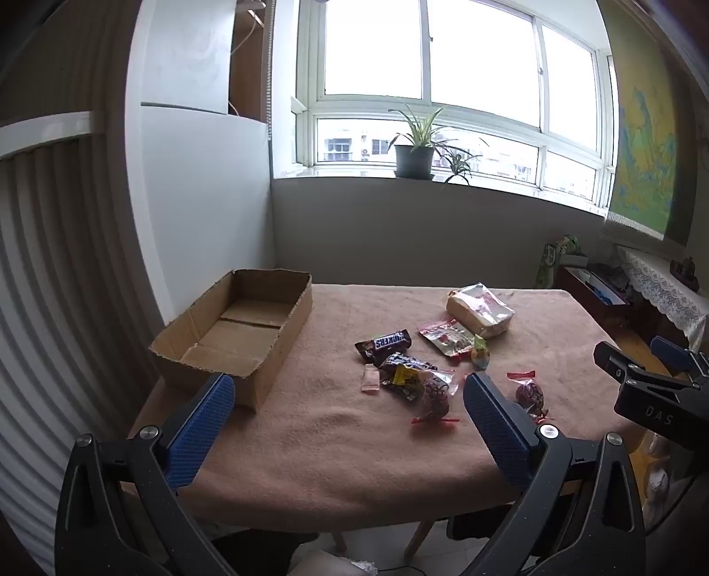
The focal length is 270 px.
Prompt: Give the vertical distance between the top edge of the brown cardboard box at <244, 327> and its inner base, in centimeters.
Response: 6.0

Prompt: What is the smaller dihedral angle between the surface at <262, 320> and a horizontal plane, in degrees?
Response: 2

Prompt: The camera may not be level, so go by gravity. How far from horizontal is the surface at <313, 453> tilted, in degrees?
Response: 0

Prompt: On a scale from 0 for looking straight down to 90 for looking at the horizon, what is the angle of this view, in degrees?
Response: 62

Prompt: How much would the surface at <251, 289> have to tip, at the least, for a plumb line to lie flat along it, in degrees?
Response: 9

